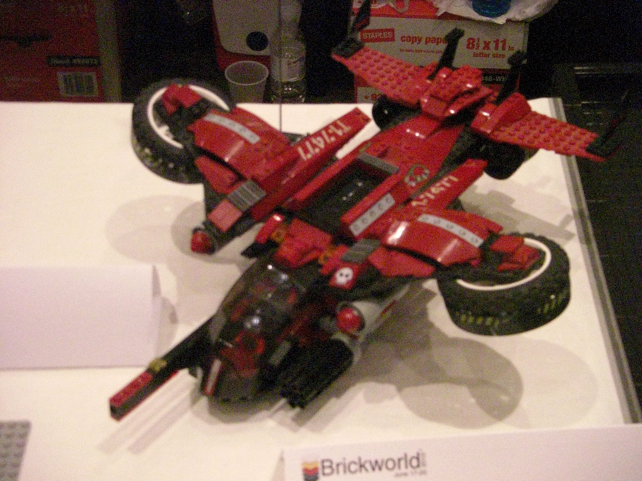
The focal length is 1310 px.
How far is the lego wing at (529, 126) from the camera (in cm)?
94.6
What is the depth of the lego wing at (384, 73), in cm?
101.3
